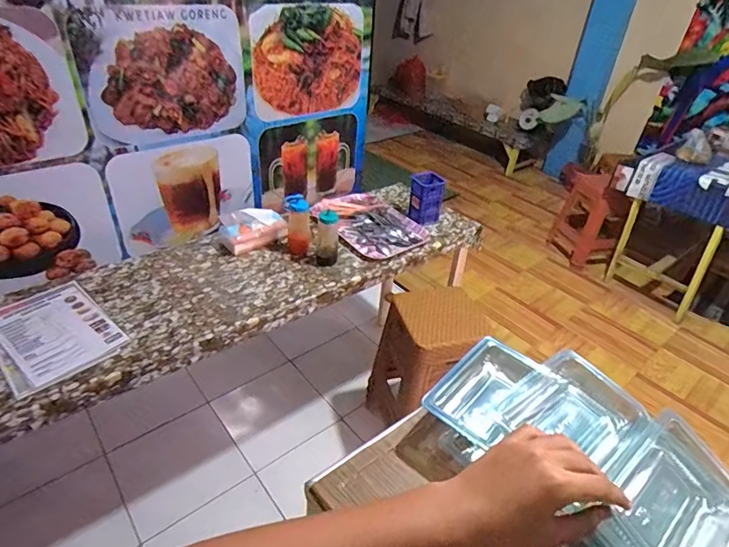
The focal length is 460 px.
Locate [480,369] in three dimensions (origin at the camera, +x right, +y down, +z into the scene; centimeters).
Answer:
(17.2, 14.2, 68.2)

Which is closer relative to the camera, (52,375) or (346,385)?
(52,375)

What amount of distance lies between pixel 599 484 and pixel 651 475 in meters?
0.138

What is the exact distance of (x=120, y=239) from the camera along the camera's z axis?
1.728m

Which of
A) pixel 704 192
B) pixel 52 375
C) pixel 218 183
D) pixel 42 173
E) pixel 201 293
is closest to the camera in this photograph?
pixel 52 375

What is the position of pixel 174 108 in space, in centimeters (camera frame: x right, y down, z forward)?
(-70.3, -61.1, 169.9)

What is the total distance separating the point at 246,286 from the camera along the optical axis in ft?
4.432

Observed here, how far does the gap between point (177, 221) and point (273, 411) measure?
1011mm

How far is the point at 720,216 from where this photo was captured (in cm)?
226.4

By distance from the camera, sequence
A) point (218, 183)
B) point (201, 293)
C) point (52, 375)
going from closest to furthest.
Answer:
1. point (52, 375)
2. point (201, 293)
3. point (218, 183)

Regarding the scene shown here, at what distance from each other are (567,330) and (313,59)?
6.298 feet

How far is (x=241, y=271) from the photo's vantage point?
1.419m

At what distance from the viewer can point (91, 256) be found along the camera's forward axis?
1.709 m

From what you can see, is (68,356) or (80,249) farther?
(80,249)

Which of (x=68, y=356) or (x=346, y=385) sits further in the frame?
(x=346, y=385)

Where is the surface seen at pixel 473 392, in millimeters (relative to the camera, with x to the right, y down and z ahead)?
(153, 168, 649)

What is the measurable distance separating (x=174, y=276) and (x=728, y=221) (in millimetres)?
2541

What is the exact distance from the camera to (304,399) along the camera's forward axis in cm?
230.2

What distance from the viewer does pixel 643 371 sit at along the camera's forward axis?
227.6 cm

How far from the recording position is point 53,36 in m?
1.346

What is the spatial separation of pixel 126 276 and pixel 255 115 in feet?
2.975

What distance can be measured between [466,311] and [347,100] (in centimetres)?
122.9

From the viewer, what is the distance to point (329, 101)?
2.173 meters
